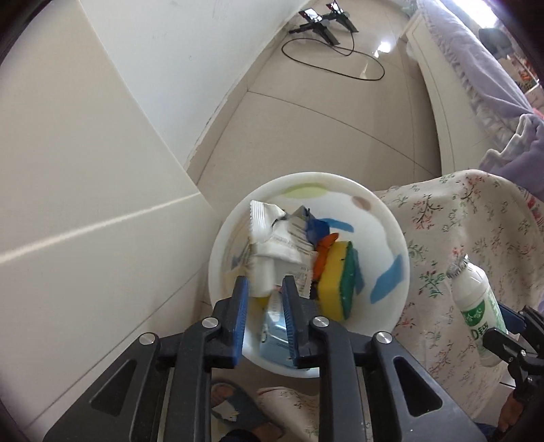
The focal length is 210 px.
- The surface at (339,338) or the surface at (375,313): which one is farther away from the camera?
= surface at (375,313)
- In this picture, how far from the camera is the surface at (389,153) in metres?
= 0.55
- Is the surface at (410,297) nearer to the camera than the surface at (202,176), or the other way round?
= surface at (410,297)
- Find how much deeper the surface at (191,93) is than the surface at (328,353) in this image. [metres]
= 0.24
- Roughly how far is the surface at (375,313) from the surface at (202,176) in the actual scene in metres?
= 0.47
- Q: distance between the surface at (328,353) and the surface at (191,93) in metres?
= 0.40
